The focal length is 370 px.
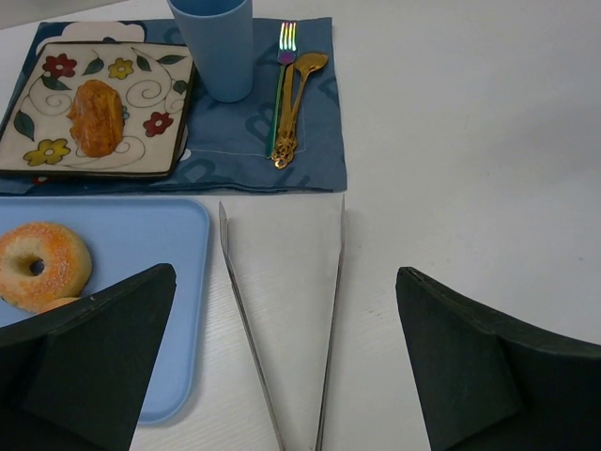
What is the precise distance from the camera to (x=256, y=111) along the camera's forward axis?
45.4cm

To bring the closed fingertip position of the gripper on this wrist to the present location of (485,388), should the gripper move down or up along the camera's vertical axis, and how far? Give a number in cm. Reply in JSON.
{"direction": "down", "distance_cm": 1.7}

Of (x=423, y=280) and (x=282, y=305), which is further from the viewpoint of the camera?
(x=282, y=305)

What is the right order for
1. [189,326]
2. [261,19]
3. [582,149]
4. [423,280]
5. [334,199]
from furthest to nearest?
[261,19] > [582,149] > [334,199] > [189,326] > [423,280]

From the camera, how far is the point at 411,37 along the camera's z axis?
1.722 ft

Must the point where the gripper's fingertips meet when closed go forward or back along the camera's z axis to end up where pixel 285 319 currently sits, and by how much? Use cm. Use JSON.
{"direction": "forward", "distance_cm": 20.5}

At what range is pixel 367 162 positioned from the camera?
1.417 feet

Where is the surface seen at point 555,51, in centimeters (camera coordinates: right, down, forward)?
(36.6, -25.4, 51.3)

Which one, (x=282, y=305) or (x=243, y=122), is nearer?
(x=282, y=305)

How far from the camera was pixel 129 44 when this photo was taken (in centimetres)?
48.6

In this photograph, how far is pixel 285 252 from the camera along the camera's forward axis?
38.4 cm

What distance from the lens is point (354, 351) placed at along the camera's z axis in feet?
1.122

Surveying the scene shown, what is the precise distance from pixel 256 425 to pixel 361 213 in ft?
0.760

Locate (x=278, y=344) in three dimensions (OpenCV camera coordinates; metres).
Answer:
(-0.017, 0.106, 0.345)

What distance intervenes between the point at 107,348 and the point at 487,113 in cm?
50.4

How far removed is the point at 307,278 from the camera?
1.221 feet

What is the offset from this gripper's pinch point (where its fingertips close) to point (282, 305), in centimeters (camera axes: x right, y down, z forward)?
(-0.9, 5.6, 21.1)

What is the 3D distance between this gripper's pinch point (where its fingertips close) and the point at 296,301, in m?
0.219

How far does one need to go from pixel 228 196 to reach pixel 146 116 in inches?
5.98

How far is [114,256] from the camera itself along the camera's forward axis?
378 millimetres

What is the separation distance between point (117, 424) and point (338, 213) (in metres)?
0.322

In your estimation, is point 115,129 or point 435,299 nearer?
point 435,299

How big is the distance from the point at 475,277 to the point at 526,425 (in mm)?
338

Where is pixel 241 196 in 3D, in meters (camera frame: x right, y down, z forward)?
(-0.062, -0.038, 0.412)

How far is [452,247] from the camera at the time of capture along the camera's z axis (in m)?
0.387

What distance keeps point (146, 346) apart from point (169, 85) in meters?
0.421

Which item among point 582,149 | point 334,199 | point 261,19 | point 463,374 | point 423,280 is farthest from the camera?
point 261,19
